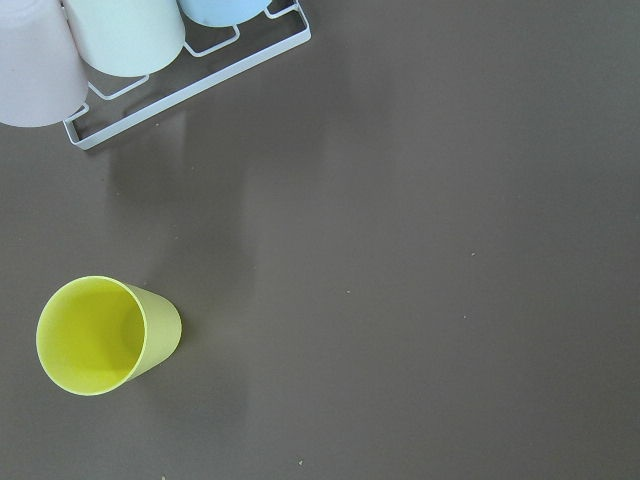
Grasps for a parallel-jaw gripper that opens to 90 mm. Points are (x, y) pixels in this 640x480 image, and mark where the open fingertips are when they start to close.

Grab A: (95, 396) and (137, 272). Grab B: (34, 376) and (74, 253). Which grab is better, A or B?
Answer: A

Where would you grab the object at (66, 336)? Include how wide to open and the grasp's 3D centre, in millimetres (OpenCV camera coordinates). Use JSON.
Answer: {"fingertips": [[110, 269], [112, 400]], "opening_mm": 90, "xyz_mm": [-144, 63, 322]}

